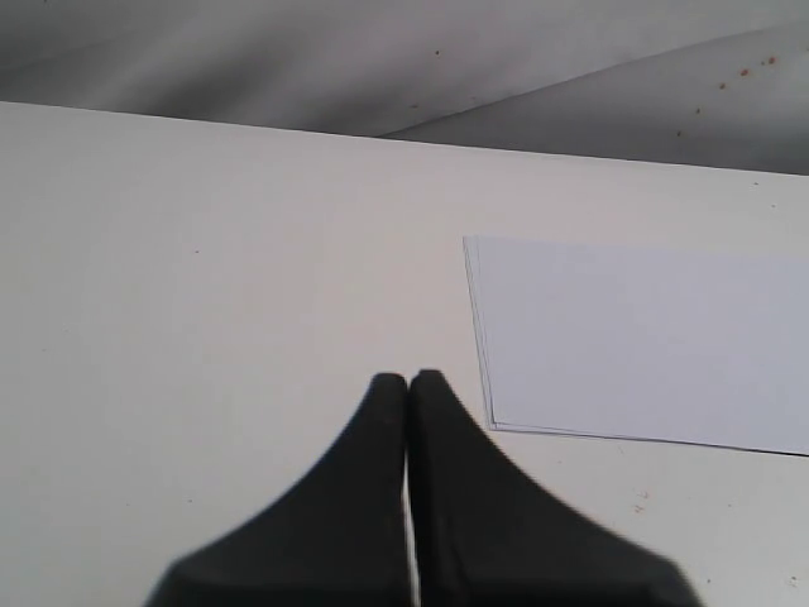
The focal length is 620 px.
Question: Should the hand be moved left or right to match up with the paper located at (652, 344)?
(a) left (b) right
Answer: b

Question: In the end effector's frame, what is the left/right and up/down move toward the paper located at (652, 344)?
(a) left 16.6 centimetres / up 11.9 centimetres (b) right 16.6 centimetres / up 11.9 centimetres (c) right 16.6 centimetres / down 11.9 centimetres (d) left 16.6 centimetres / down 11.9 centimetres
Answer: c

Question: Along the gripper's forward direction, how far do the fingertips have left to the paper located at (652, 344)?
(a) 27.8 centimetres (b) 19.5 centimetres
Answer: a

